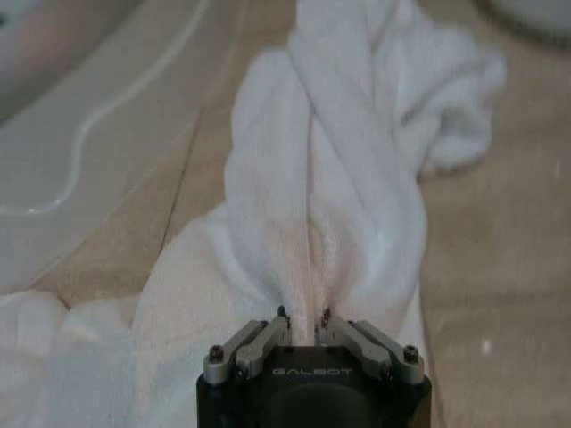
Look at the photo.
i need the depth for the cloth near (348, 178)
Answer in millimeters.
255
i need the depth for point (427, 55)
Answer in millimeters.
293
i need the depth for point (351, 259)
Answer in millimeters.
223
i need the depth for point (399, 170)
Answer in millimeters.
252
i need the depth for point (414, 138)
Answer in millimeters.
287
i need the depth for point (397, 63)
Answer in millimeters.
302
